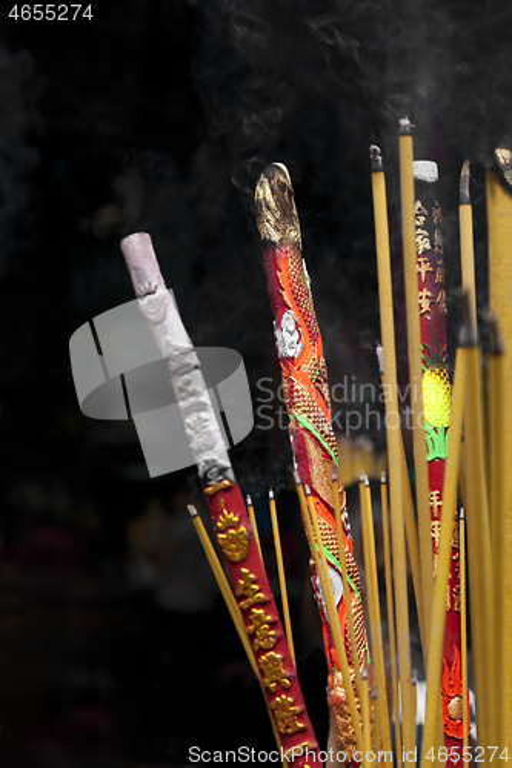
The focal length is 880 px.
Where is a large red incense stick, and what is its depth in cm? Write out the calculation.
Position in the image: (311, 421)
Opposite edges: (269, 168), (352, 758)
Apparent size = √((352 - 269)² + (758 - 168)²) = 596 px
Physical size ≈ 36.8 cm
Depth = focal length · physical size / apparent size = 880 · 36.8 / 596 = 54.3 cm
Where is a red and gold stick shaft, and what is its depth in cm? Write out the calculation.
Position in the image: (437, 436)
Opposite edges: (423, 160), (455, 759)
Apparent size = √((455 - 423)² + (759 - 160)²) = 600 px
Physical size ≈ 36.1 cm
Depth = focal length · physical size / apparent size = 880 · 36.1 / 600 = 52.9 cm
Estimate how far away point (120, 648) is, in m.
0.66
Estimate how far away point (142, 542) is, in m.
0.66
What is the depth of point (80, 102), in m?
0.65
